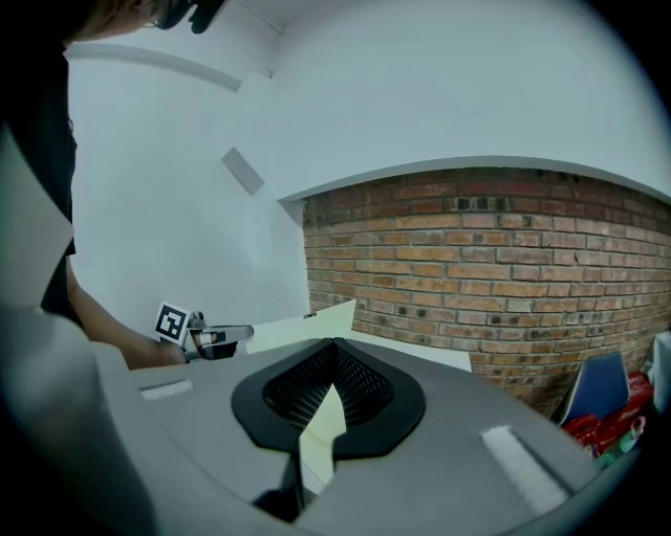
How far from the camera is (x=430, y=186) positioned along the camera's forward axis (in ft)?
1.621

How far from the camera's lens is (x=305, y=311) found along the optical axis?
88.6 cm

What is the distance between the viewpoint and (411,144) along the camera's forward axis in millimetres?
376

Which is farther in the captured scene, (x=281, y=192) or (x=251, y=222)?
(x=251, y=222)

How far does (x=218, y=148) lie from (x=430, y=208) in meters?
0.986

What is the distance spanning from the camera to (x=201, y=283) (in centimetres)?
57.5

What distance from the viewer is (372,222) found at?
0.636 m

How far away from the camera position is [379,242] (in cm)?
63.5

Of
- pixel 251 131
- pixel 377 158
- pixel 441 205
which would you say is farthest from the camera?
pixel 251 131

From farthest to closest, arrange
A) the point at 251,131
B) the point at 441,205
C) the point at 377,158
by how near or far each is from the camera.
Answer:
the point at 251,131, the point at 441,205, the point at 377,158

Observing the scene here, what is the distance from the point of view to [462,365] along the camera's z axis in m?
0.426

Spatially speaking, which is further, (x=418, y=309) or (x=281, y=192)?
(x=281, y=192)

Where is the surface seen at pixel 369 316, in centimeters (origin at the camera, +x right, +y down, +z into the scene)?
(15.5, 24.3, 70.3)

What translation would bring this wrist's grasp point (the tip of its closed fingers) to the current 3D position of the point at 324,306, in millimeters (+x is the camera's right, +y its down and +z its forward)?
(-56, 175, 732)

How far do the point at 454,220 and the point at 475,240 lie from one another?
0.102 m

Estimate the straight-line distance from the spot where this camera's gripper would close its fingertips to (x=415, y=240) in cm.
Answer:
56.4

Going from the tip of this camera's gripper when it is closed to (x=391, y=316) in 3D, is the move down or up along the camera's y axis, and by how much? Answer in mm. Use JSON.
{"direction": "down", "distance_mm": 174}

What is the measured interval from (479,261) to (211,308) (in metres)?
1.108

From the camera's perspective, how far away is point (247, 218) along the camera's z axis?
727 millimetres

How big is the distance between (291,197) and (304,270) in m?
0.394

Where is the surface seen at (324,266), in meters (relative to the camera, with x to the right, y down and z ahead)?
(-0.059, 0.011, 0.803)

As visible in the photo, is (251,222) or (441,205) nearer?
(441,205)

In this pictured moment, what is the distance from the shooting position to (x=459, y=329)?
1.633ft

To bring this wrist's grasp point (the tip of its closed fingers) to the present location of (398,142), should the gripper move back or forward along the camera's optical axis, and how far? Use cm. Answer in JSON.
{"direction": "forward", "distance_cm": 28.6}

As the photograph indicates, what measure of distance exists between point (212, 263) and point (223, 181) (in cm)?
39.3

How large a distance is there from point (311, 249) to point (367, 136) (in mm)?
575

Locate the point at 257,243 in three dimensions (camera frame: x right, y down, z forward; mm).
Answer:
(-399, -106, 750)
